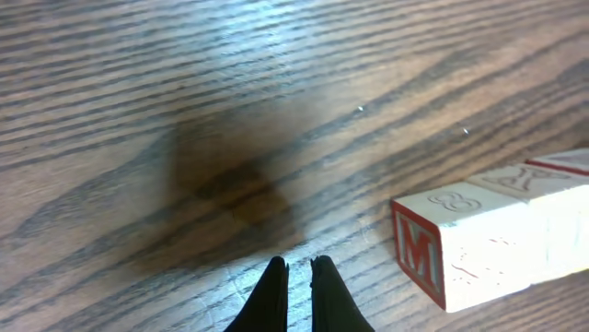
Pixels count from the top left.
The end block at (456, 249) appears at a camera distance of 0.088 m.
The z-distance from the camera to pixel (388, 47) is 0.101 m.
Looking through the camera, pixel (553, 105) is about 0.119 m away.
The range from the camera to pixel (53, 297) is 0.097 m.
Seen from the camera, pixel (248, 116) lies at a depth of 0.097 m.
Seen from the camera, pixel (480, 311) lies at a depth of 0.133 m.
